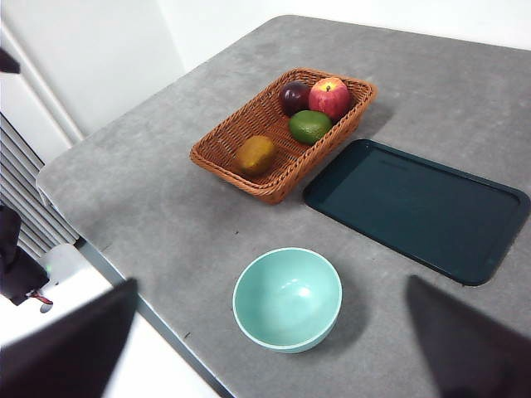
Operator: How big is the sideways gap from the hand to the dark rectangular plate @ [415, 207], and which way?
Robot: Right: 19.4 centimetres
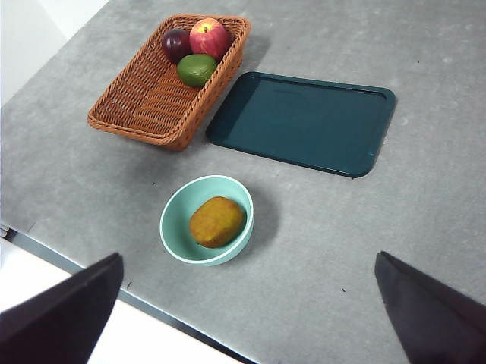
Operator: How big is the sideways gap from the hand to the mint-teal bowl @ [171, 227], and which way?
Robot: Left: 9.9 centimetres
